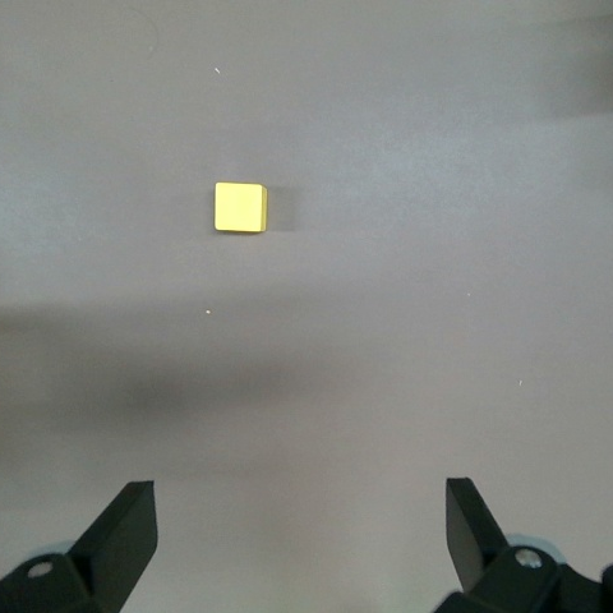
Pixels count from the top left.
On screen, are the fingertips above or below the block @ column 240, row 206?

below

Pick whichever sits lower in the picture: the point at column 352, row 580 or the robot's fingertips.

the point at column 352, row 580

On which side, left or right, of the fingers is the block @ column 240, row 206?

left

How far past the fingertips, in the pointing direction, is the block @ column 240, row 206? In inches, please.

14.8

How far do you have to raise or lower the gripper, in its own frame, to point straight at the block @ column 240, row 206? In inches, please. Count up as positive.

+4.9

